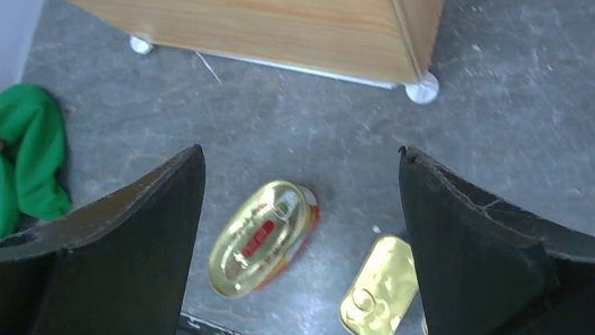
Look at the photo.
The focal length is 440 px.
Along the viewing direction, how far away is the oval tin near <271, 226>? 48.2 centimeters
Can you tell whether the oval tin near <271, 226> is broader than 16 centimeters? no
how long is the thing, the oval tin near <271, 226> 15.0 centimeters
